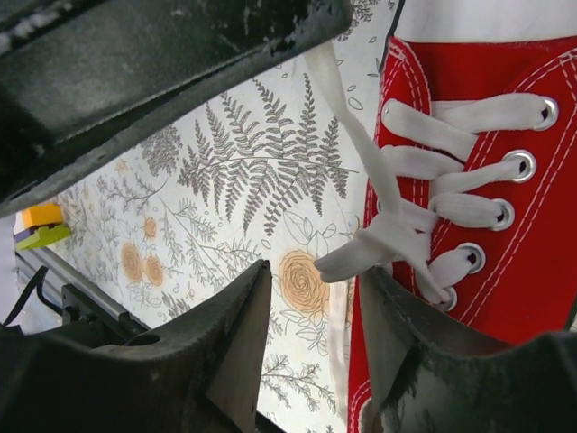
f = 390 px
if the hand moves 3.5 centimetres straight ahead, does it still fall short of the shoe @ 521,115 no
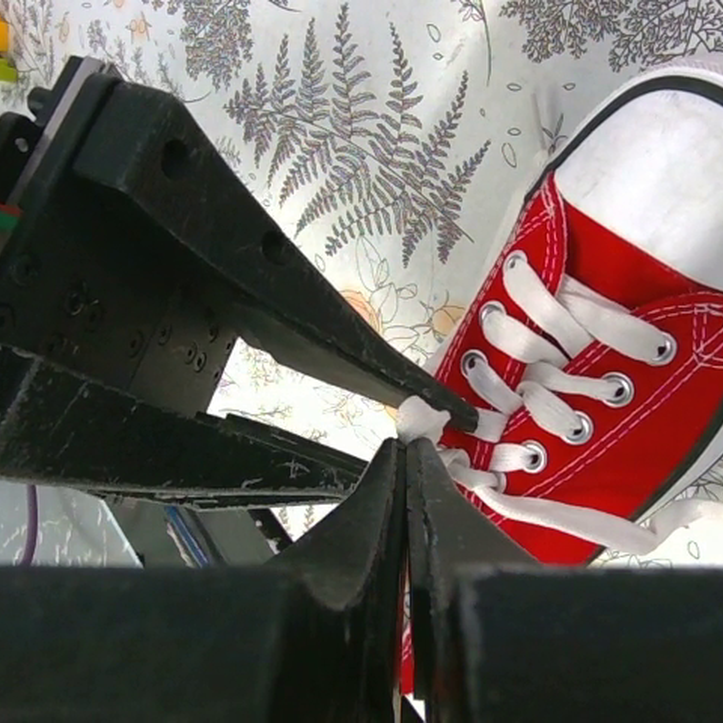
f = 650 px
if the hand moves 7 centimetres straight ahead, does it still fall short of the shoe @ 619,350 no
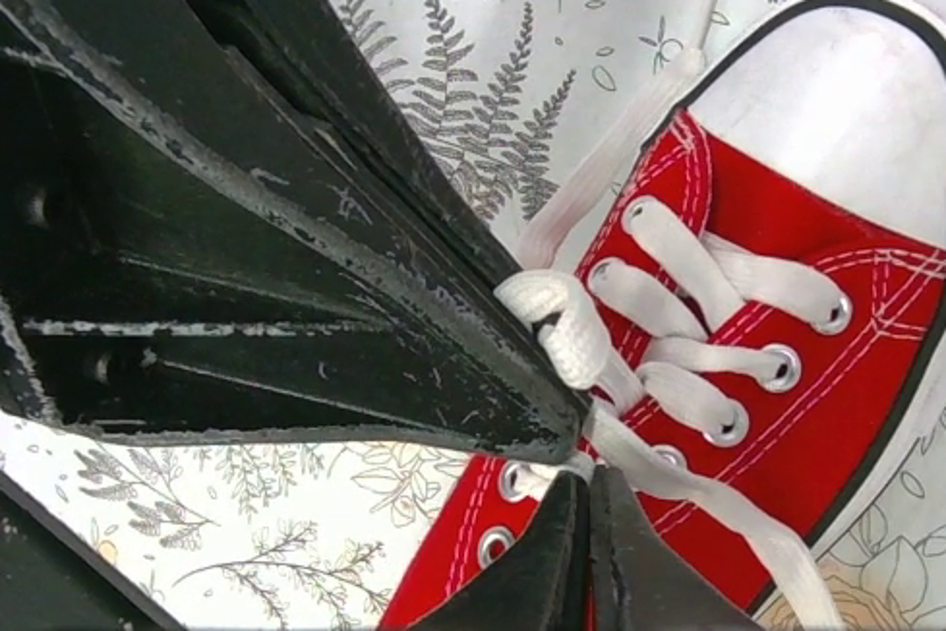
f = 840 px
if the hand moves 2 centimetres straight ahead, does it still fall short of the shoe yes
